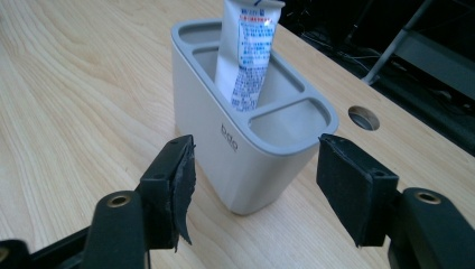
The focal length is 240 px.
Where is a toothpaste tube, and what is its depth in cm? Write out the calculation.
Position in the image: (251, 16)
Edge pixels: (219, 51), (269, 57)
Apparent size = √((269 - 219)² + (57 - 51)²) = 50 px
Real size ≈ 4.0 cm
Depth = focal length × real size / apparent size = 240 × 4.0 / 50 = 19.2 cm
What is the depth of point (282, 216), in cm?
23.9
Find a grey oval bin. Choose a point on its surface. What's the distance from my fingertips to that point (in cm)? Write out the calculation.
Where the fingertips would meet: pixel (256, 148), depth ≈ 11.2 cm
Grey oval bin: pixel (258, 144), depth ≈ 14.8 cm
Forward = object depth - fingertip depth = 14.8 - 11.2 = 3.6 cm
Right of the fingertips ≈ 0.4 cm
Down from the fingertips ≈ -0.1 cm
Distance = √(forward² + right² + down²) = √(3.6² + 0.4² + (-0.1)²) = 3.6 cm
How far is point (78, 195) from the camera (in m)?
0.21
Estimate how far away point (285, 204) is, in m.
0.25
